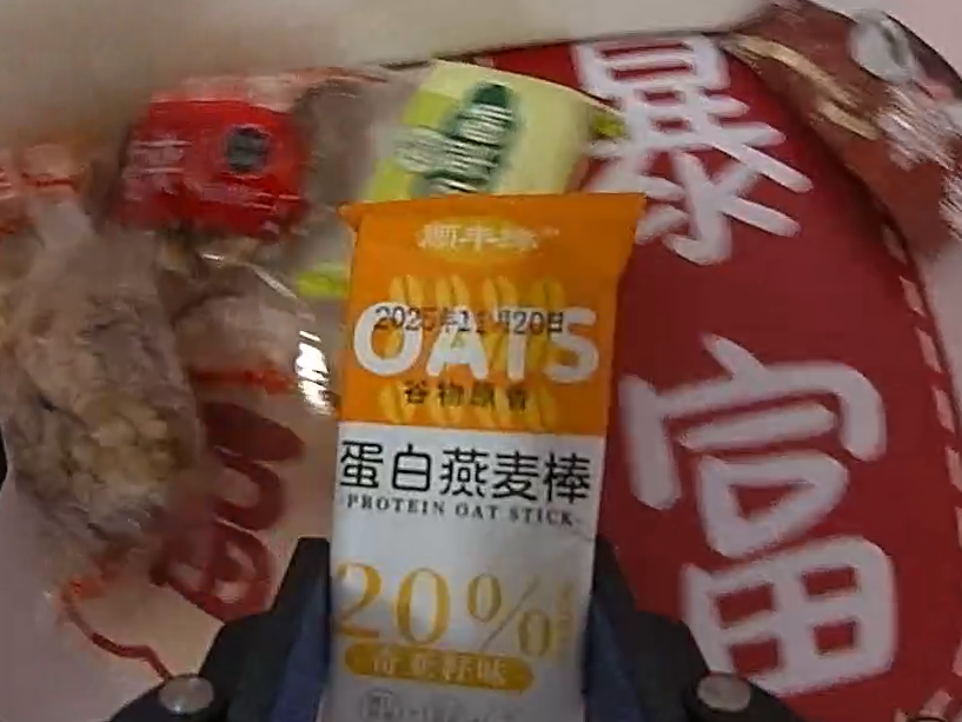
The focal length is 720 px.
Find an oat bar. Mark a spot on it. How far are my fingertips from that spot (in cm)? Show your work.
Where the fingertips would meet: at (457, 567), depth: about 12.9 cm
Oat bar: at (468, 502), depth: about 10.3 cm
Forward = object depth - fingertip depth = 10.3 - 12.9 = -2.6 cm
Right of the fingertips: about 0.1 cm
Down from the fingertips: about -1.7 cm
Straight-line distance = sqrt(forward^2 + right^2 + down^2) = sqrt((-2.6)^2 + 0.1^2 + (-1.7)^2) = 3.1 cm
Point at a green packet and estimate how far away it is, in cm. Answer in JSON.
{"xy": [473, 137], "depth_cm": 14.2}
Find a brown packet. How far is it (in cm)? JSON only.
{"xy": [886, 113], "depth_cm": 13.3}
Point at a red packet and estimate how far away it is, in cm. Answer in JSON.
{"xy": [214, 160], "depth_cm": 13.2}
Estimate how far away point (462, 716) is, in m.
0.098
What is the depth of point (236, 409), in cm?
14.5
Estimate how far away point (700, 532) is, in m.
0.126
